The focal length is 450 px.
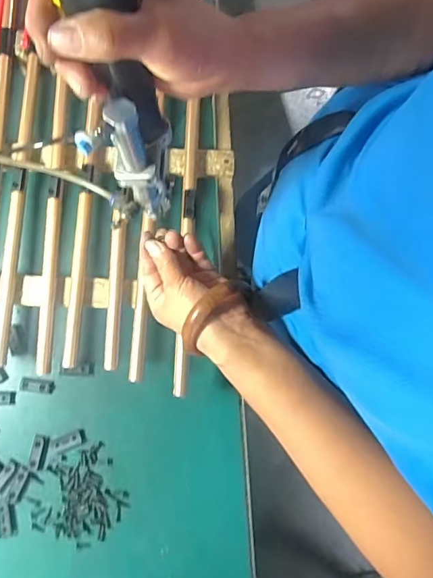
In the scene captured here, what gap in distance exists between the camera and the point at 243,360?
396mm

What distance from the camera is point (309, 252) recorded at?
1.123 ft

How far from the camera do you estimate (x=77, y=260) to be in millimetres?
511

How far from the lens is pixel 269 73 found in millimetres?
282

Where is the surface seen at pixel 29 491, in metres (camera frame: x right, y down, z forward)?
(-0.219, 0.214, 0.541)

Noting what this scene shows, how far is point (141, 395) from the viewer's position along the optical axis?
563mm

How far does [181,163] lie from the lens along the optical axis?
1.753 ft

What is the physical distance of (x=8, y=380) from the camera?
0.538m

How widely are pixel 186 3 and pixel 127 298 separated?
1.187 feet

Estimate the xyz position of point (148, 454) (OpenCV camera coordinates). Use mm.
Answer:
(-88, 177, 567)

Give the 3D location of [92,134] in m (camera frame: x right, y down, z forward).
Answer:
(-0.073, -0.092, 0.236)

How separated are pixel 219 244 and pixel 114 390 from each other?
215 mm

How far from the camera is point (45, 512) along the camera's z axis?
54.3 cm

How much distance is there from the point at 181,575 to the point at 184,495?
3.00 inches

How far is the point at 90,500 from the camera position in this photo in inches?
21.64
